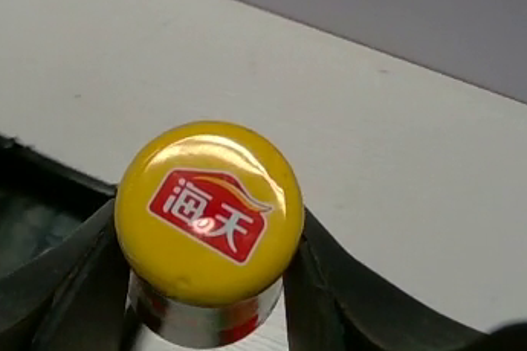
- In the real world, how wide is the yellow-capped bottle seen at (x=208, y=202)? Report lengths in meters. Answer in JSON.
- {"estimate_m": 0.031}
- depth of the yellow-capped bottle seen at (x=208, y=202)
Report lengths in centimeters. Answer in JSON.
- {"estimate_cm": 9.9}
